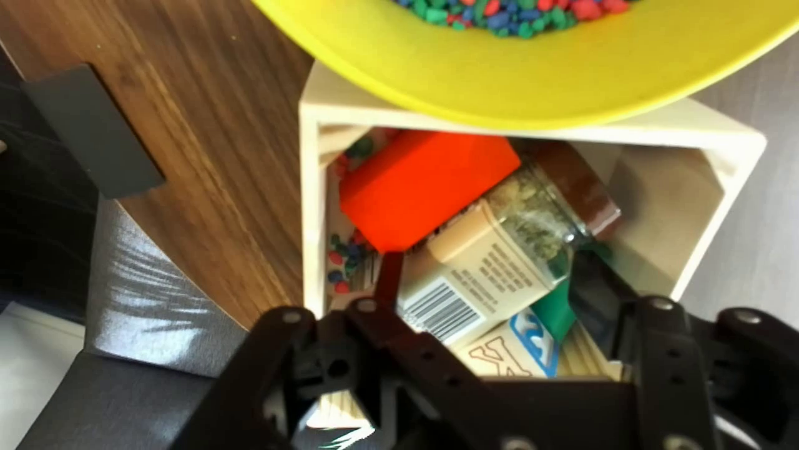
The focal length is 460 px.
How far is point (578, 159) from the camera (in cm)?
16.3
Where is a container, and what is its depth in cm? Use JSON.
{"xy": [492, 263], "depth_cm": 16.2}
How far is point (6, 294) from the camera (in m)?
1.49
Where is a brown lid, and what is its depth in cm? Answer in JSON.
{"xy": [558, 160], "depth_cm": 16.1}
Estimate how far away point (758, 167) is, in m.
0.21
